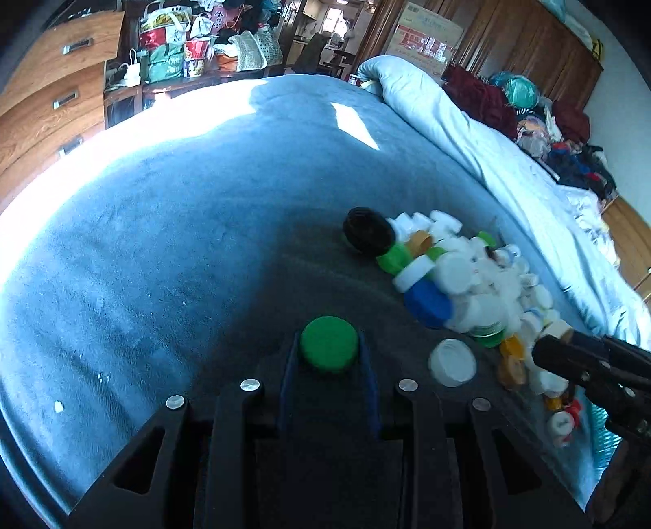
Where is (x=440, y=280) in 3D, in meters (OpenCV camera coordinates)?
(0.081, 0.004, 0.166)

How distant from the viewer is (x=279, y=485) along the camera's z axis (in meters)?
0.078

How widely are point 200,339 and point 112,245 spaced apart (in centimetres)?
9.6

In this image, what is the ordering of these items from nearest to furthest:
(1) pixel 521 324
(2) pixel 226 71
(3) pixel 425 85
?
(1) pixel 521 324 → (3) pixel 425 85 → (2) pixel 226 71

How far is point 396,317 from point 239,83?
602mm

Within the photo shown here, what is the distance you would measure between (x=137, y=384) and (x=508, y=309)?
26.5cm

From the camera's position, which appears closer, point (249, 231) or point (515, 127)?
point (249, 231)

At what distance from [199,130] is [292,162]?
5.29 inches

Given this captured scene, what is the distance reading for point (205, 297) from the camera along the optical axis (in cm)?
12.6

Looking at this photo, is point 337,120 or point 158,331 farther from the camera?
point 337,120

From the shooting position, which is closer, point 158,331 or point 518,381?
point 158,331

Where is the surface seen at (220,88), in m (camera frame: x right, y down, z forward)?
(-0.218, -0.388, 0.376)

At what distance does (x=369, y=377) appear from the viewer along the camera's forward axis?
0.285 feet

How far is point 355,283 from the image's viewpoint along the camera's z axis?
16.9cm

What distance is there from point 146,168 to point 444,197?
0.406 m

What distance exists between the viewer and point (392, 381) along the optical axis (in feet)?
0.280

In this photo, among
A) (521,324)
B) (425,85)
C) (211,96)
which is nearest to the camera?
(521,324)

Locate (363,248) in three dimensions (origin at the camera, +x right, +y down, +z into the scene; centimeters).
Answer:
(2.6, -1.9, 17.0)

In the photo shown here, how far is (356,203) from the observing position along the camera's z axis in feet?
0.788

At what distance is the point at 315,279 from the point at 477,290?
150 mm

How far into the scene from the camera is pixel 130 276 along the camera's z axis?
11.4 cm

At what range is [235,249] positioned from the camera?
0.505 feet

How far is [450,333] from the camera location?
0.167 m
